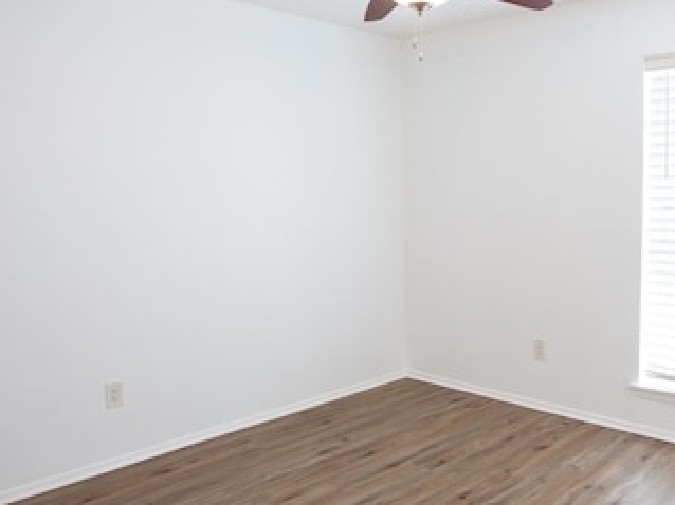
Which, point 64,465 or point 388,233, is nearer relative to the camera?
point 64,465

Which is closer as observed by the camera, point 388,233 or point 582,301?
point 582,301

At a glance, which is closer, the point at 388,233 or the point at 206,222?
the point at 206,222

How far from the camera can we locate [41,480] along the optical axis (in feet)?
10.9

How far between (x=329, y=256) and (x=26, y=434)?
1.89 meters

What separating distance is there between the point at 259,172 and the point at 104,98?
3.00ft

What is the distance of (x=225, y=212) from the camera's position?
12.6 feet

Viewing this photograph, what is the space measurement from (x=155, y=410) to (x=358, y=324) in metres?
1.43

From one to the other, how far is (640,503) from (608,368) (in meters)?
1.01

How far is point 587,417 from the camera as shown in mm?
3688

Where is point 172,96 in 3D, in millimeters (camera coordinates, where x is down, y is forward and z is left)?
(-822, 3613, 833)

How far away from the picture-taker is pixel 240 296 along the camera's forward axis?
155 inches

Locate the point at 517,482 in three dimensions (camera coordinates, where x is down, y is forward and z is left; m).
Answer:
(1.08, 2.98, -0.85)

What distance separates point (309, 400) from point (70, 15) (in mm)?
2504

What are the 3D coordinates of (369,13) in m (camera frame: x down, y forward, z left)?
(-1.01, 2.77, -0.15)

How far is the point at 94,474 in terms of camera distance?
3445 millimetres

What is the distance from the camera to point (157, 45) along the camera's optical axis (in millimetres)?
3546

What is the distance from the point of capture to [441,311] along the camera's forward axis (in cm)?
453

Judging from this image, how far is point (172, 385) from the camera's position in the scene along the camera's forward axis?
3.70m

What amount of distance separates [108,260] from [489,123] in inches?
91.8

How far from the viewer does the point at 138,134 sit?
352 cm
